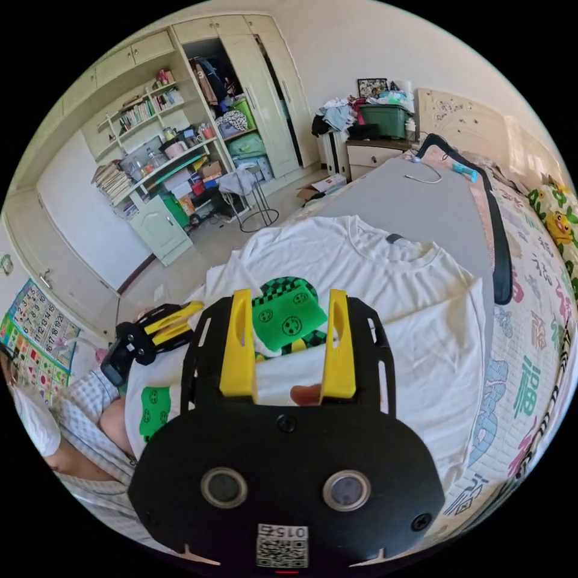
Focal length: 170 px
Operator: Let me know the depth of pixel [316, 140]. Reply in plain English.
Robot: It's 1789 mm away.
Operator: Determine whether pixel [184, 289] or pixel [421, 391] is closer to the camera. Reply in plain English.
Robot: Pixel [421, 391] is closest.
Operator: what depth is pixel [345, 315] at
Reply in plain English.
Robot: Maybe 89 mm.
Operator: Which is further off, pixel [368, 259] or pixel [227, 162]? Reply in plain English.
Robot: Pixel [227, 162] sits farther back.
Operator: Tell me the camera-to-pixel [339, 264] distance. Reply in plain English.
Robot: That's 314 mm.
